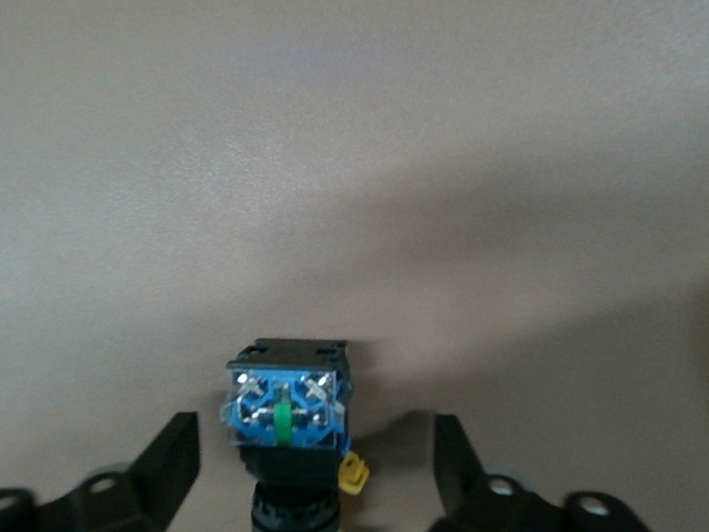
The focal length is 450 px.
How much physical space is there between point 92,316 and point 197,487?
0.076 m

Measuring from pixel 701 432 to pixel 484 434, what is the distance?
0.069 metres

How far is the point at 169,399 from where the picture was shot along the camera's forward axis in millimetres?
168

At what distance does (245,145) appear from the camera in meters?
0.151

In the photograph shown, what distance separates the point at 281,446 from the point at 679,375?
5.06 inches

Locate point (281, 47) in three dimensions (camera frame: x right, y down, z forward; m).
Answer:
(-0.024, -0.071, 0.144)

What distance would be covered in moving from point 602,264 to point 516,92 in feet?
0.198

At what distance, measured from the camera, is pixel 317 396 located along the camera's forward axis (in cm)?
12.9

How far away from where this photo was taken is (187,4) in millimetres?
146

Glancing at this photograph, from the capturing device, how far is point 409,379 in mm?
156

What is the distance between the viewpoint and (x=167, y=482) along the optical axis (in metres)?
0.125

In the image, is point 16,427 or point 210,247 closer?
point 210,247

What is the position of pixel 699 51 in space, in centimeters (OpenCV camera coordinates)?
(10.0, -6.2, 13.1)

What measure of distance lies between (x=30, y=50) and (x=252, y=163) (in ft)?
0.289

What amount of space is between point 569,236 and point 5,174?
0.651 ft

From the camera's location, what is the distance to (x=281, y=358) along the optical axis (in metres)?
0.137

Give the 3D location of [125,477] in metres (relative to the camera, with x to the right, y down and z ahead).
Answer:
(-0.058, 0.053, 0.112)

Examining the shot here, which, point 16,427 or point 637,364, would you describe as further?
point 16,427

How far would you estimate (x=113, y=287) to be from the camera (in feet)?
0.538

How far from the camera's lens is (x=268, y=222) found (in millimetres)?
154
